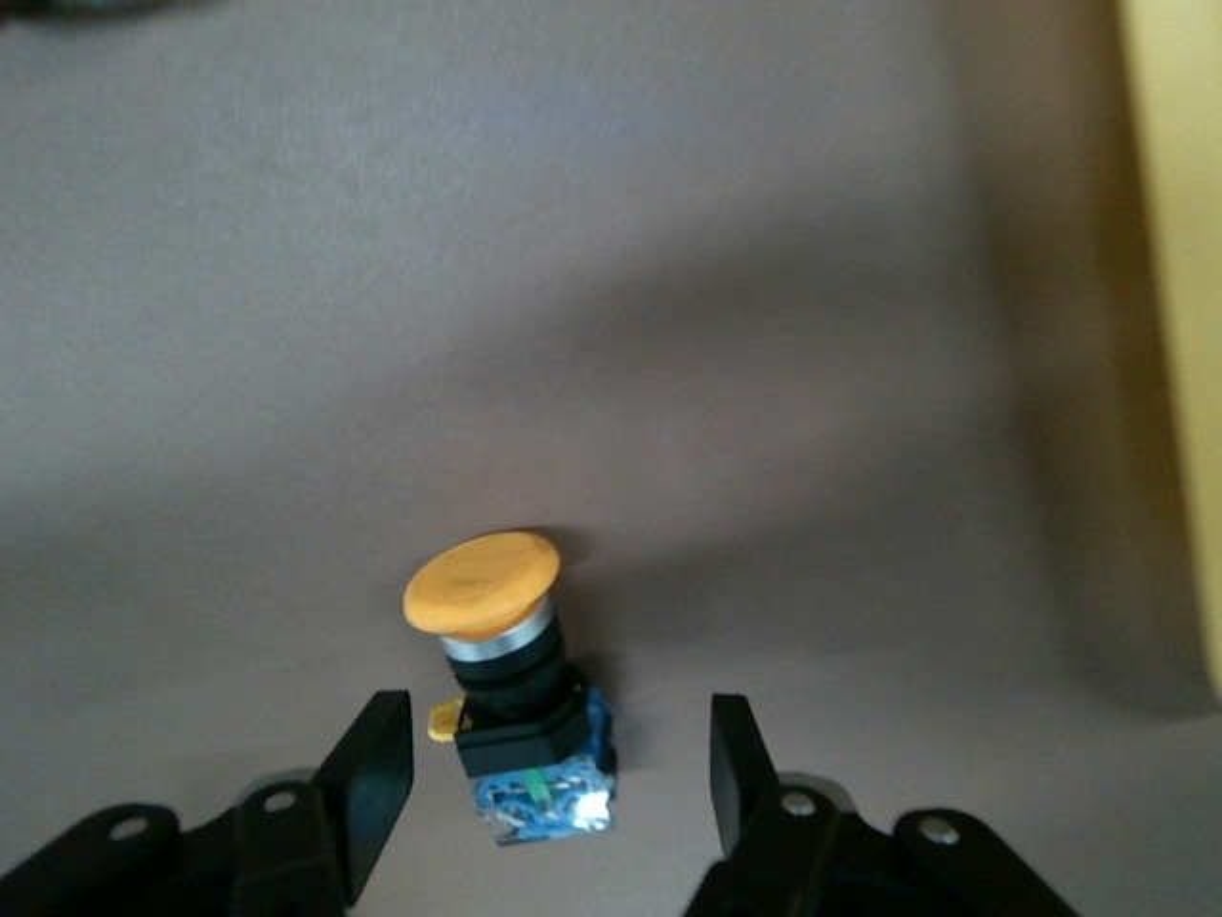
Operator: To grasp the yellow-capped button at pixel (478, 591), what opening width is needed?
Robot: 3.9 cm
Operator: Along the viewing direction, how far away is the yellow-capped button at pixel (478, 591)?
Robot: 17.5 cm
